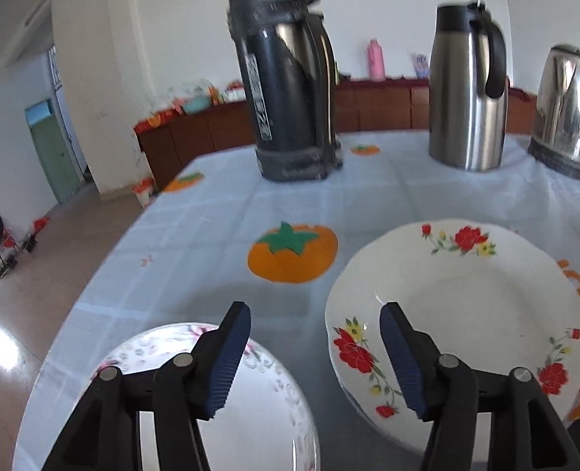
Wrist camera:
[request] How far is the spot at pixel (357, 294) from the spot at pixel (353, 153)? (in centimeters)
[reply] approx. 33.7 cm
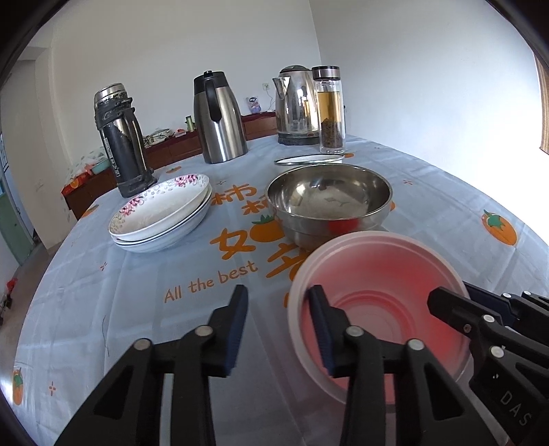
[request] How far is the spot at pixel (195, 229) from the spot at pixel (346, 253)? (in centimeters)
[reply] approx. 21.7 cm
